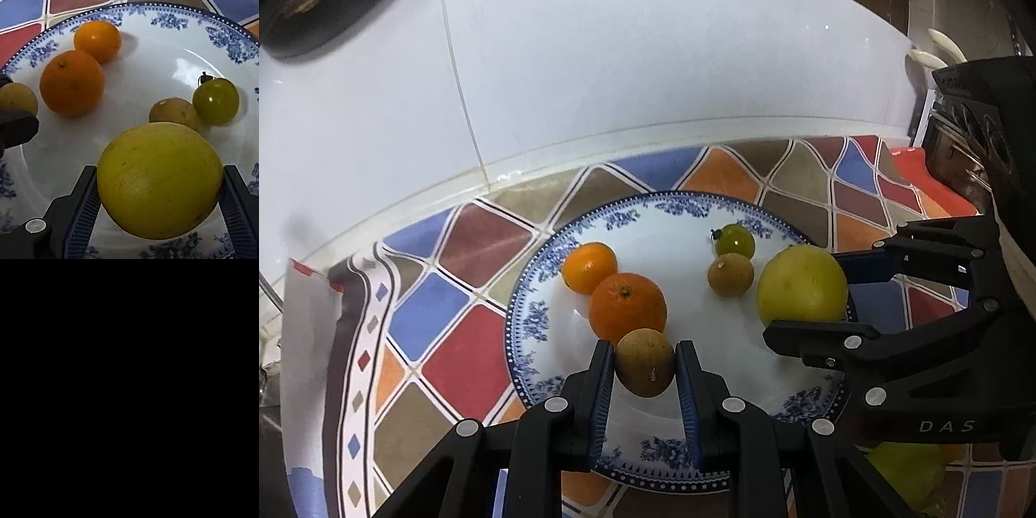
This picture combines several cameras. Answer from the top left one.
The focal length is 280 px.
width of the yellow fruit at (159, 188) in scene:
0.048 meters
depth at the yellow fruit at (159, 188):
0.095 meters
